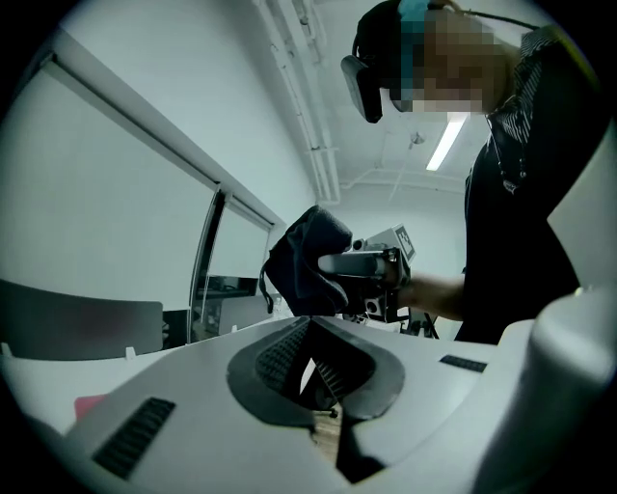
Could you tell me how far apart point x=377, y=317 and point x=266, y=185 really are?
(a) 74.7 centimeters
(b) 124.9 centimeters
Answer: b
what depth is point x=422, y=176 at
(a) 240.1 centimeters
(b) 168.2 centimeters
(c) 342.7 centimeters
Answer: a
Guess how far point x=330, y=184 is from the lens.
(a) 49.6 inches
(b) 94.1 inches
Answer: b
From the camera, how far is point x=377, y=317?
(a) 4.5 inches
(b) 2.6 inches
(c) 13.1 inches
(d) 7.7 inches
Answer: d
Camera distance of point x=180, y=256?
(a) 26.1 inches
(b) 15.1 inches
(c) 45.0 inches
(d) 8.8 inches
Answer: a
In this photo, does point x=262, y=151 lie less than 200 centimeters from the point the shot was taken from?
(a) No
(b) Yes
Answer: b
